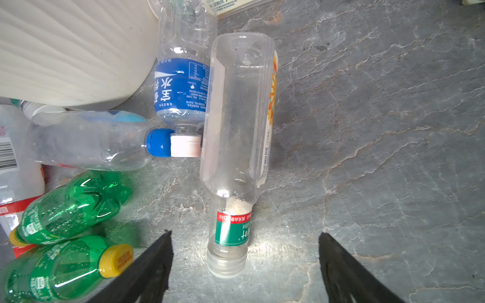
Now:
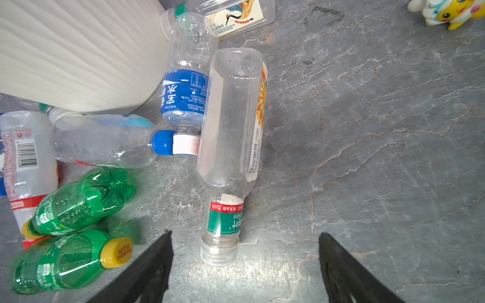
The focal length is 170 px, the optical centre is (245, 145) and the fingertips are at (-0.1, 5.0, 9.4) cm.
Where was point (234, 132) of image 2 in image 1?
[240, 134]
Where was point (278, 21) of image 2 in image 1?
out of view
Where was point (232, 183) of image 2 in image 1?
[241, 193]
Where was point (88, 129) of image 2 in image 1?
[71, 128]
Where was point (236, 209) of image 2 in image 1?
[245, 219]
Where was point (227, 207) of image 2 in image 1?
[236, 217]
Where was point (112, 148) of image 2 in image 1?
[100, 151]
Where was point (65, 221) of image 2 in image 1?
[55, 230]
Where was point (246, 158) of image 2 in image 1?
[256, 164]
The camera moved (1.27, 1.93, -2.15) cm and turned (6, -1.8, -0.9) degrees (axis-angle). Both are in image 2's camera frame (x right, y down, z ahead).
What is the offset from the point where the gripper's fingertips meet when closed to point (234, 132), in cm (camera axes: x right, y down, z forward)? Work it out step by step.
Match in image 1: (240, 134)
Lens distortion: small
Corrected for the turn = (240, 134) rotated by (-6, 1.8, 0.9) degrees = (245, 152)
Shift in y = 152 - 132 = 20 px
Pixels from centre = 152 - 145 = 7 px
Depth = (focal length * move down - pixels from centre * move ahead) / shift = (170 * 1.93 - 7 * (-2.15)) / 20 = (328.1 - (-15.05)) / 20 = 343.15 / 20 = 17.2 cm
Right of the camera = (x - centre x) * depth / focal length = (234 - 245) * 17.2 / 170 = -1.1 cm
Down from the camera = (y - centre y) * depth / focal length = (132 - 145) * 17.2 / 170 = -1.3 cm
Offset = (right, down, depth) - fingertips = (-1.1, -1.3, 17.2) - (-0.1, 5.0, 9.4) = (-1.0, -6.3, 7.8) cm
Between the fingers? no
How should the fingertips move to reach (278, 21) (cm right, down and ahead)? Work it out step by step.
Match in image 1: out of view, so can't triangulate
Estimated depth ≈ 24.1 cm
Right of the camera ≈ 4.8 cm
Down from the camera ≈ -16.5 cm
Offset = (right, down, depth) - fingertips = (4.8, -16.5, 24.1) - (-0.1, 5.0, 9.4) = (4.9, -21.5, 14.7) cm
Between the fingers? no
